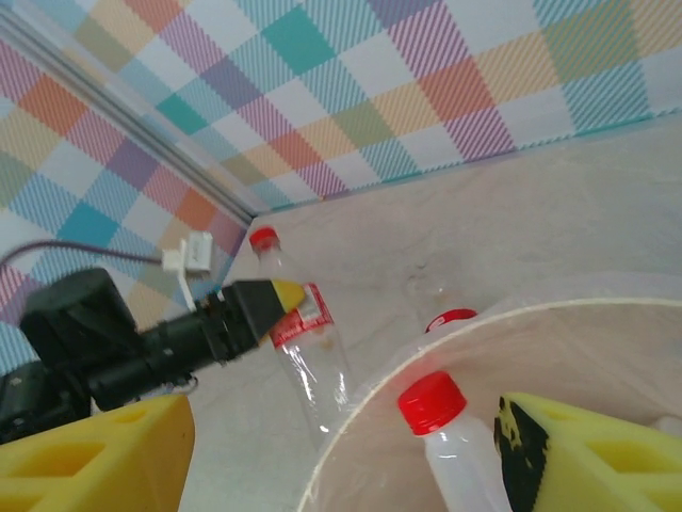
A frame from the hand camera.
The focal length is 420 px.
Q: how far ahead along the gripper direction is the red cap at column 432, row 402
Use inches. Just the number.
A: 3.1
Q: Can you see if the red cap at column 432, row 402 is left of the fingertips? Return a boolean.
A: false
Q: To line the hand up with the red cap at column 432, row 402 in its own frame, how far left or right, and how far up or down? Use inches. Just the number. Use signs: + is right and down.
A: (1.7, 3.0)
